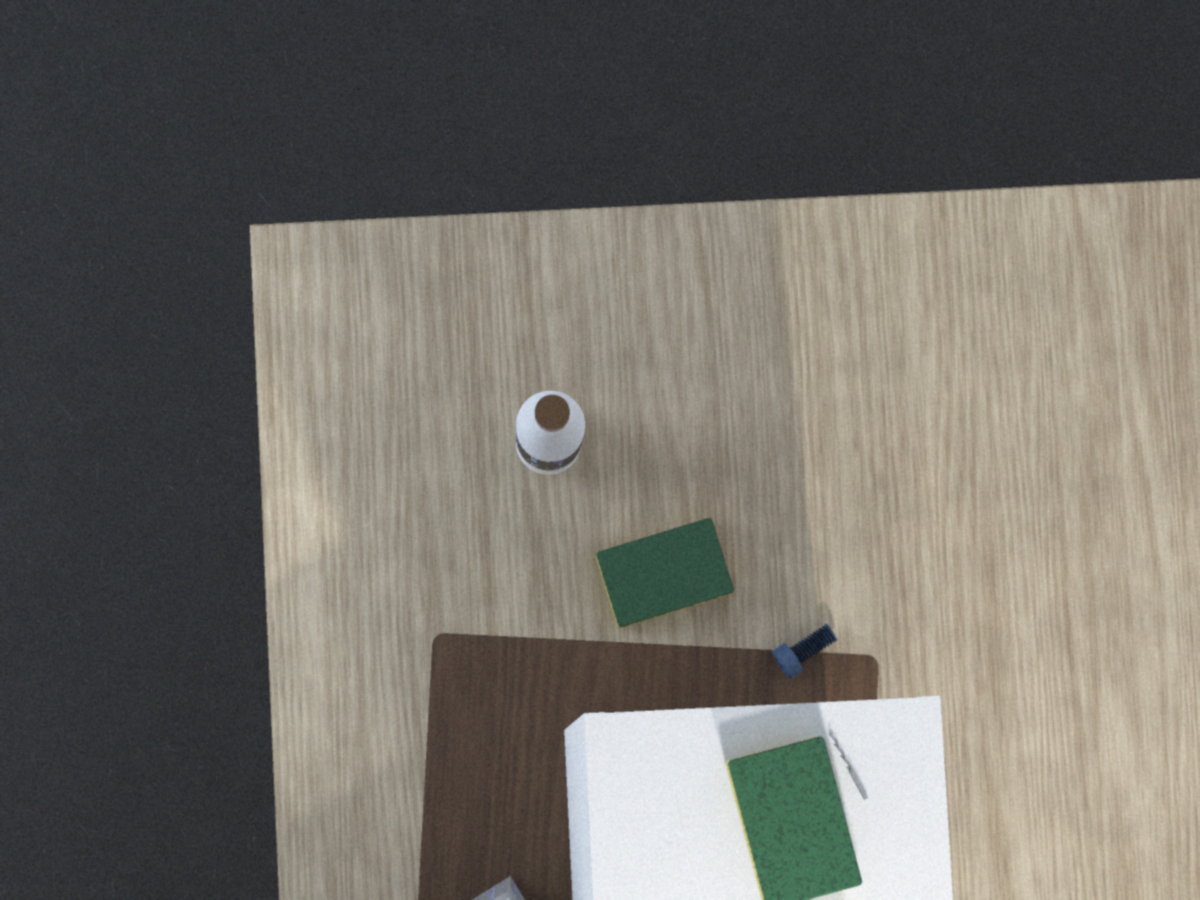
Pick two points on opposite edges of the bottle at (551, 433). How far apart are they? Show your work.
True size ≈ 5.8 cm
Endpoints: (516, 433), (583, 433)
Apparent size = 583 − 516 = 67 px
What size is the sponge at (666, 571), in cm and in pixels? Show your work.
True size ≈ 11.1 cm
Endpoints: (606, 590), (722, 555)
Apparent size = √((722 − 606)² + (590 − 555)²) = 121 px
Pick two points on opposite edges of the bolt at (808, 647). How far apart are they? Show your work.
True size ≈ 5.8 cm
Endpoints: (779, 666), (832, 632)
Apparent size = √((832 − 779)² + (666 − 632)²) = 63 px
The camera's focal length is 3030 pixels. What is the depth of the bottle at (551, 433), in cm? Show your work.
Depth = focal length × true size / apparent size = 3030 × 5.8 / 67 = 262.3 cm
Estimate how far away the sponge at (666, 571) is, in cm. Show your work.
Depth = focal length × true size / apparent size = 3030 × 11.1 / 121 = 278.0 cm
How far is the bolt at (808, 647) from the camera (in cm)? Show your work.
Depth = focal length × true size / apparent size = 3030 × 5.8 / 63 = 279.0 cm
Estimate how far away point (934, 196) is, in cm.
281.1
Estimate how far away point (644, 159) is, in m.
3.761
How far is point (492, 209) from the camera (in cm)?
374.9
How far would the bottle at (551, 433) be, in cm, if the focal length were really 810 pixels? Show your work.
Depth = focal length × true size / apparent size = 810 × 5.8 / 67 = 70.1 cm
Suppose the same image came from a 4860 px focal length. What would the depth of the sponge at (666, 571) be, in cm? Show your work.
Depth = focal length × true size / apparent size = 4860 × 11.1 / 121 = 445.8 cm
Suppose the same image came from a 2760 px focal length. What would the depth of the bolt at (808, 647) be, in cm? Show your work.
Depth = focal length × true size / apparent size = 2760 × 5.8 / 63 = 254.1 cm
